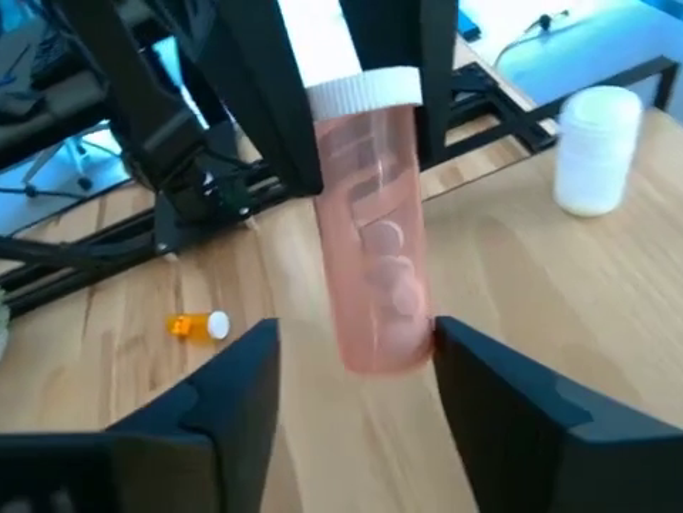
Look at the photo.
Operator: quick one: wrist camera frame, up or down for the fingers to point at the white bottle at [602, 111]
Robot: up
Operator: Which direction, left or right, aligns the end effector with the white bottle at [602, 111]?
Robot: right
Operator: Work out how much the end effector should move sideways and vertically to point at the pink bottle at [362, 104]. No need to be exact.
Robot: left 0 cm and up 5 cm
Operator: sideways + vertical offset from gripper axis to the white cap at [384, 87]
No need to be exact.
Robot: right 0 cm and up 6 cm
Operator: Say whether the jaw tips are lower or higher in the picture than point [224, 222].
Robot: lower
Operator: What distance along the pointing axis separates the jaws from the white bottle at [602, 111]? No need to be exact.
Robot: roughly 12 cm
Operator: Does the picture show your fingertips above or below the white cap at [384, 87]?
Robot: below
